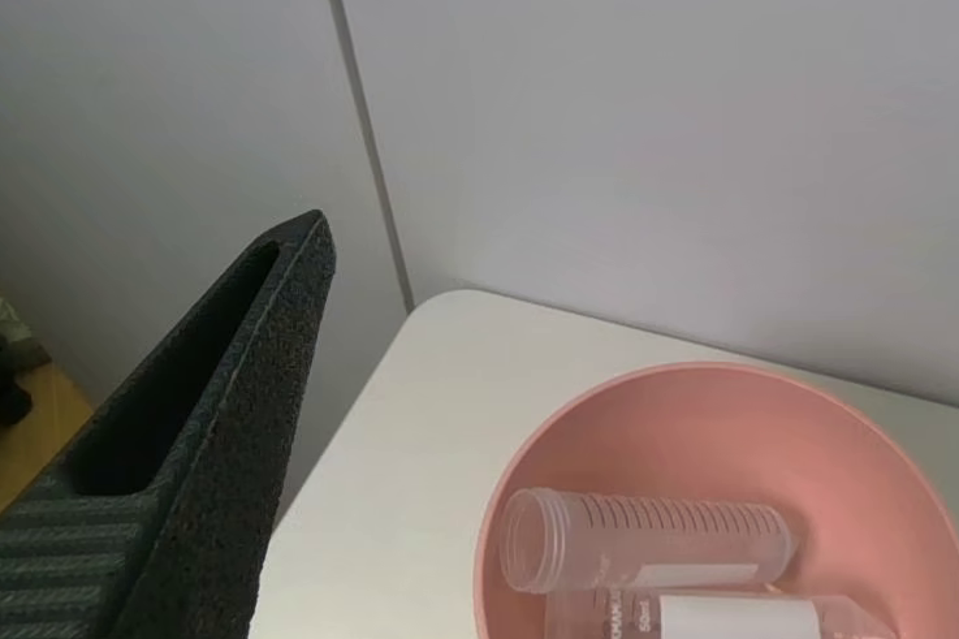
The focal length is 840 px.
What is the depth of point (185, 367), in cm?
8.8
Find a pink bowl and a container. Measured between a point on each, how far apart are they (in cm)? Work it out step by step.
Pink bowl: pixel (698, 428), depth: about 31.5 cm
Container: pixel (582, 539), depth: about 27.9 cm
Difference in the image plane: about 5.2 cm
Depth difference = 31.5 - 27.9 = 3.6 cm
Total distance = sqrt(difference in the image plane^2 + depth difference^2) = sqrt(5.2^2 + 3.6^2) = 6.3 cm
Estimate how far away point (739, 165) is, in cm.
32.2
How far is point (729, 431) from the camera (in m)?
0.314
